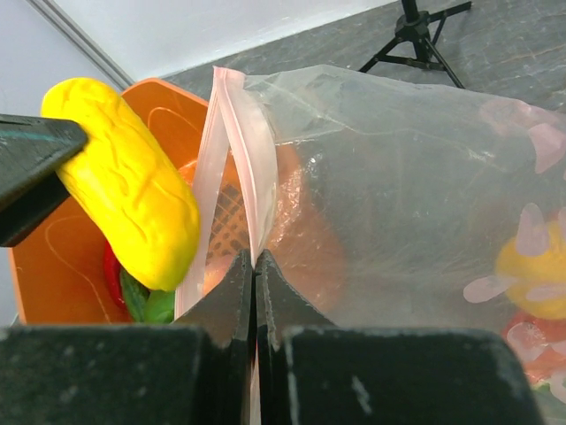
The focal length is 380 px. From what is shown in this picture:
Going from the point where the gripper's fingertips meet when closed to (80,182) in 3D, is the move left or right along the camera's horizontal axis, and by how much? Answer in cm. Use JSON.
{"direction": "left", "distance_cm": 7.9}

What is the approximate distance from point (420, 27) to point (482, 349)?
47.5 cm

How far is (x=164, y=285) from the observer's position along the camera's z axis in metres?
0.17

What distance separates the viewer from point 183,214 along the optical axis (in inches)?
6.77

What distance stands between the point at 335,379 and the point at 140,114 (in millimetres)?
544

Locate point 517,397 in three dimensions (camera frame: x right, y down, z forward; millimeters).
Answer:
(19, 15, 31)

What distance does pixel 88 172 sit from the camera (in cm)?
16.5

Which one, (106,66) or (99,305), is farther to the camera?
(106,66)

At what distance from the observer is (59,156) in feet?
0.53

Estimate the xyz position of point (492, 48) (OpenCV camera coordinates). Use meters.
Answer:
(0.244, -0.192, 0.461)

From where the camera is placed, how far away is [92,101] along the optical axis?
181 millimetres

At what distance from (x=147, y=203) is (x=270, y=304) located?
0.321 ft

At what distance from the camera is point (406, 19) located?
440mm

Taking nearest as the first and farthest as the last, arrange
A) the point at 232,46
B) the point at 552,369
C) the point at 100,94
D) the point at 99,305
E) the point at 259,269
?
1. the point at 259,269
2. the point at 100,94
3. the point at 552,369
4. the point at 99,305
5. the point at 232,46

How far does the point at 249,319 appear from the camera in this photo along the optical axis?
0.09m

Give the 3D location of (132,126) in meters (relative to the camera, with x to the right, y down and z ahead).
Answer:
(-0.074, -0.042, 0.184)

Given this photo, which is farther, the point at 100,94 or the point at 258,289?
the point at 100,94

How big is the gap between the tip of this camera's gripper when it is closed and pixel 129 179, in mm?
69

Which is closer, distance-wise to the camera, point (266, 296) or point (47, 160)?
point (266, 296)

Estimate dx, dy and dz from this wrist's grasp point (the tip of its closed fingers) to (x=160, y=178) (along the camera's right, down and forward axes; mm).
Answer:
(-46, -33, 25)

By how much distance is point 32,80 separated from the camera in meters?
0.76

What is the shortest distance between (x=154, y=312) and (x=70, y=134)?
252mm

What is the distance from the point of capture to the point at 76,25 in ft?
2.69

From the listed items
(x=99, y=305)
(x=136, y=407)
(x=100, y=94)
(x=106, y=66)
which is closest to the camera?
(x=136, y=407)

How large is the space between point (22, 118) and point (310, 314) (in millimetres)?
155

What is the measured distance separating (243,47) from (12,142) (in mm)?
665

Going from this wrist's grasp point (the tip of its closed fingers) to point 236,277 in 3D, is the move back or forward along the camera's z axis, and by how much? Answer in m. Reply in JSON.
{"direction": "back", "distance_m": 0.038}
